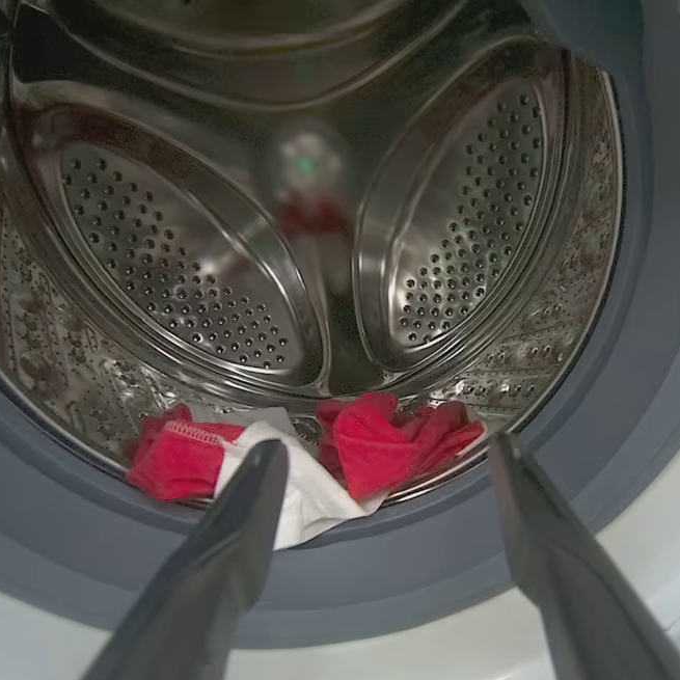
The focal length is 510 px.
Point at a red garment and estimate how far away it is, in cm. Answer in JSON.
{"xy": [384, 444], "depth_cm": 27.2}
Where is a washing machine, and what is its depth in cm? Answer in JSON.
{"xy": [660, 224], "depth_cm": 17.6}
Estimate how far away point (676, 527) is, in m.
0.23
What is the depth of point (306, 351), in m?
0.56
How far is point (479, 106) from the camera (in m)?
0.43
